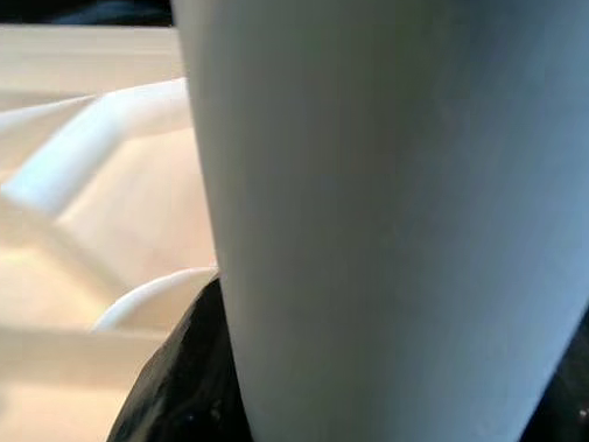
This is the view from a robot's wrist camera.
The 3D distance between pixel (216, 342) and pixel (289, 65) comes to 4 cm.
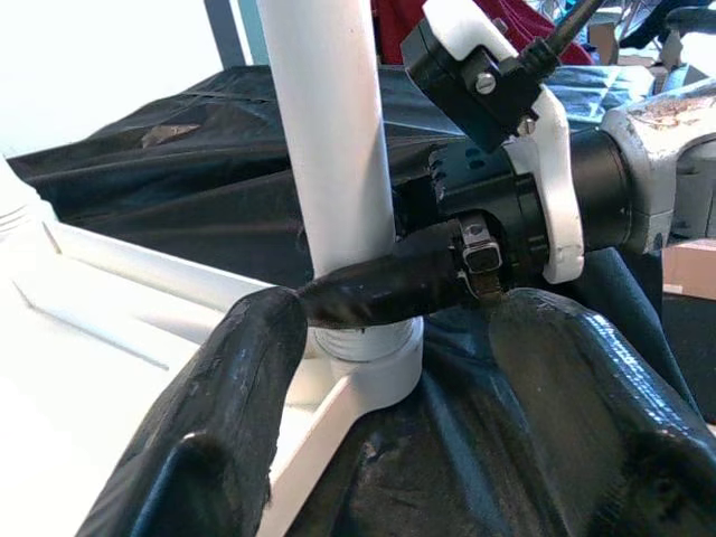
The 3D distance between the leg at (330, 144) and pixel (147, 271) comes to 18 cm.
